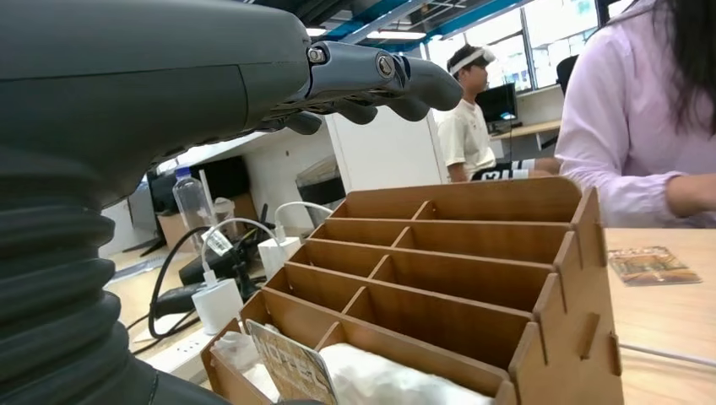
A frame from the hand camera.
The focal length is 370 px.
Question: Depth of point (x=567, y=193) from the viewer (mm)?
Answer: 180 mm.

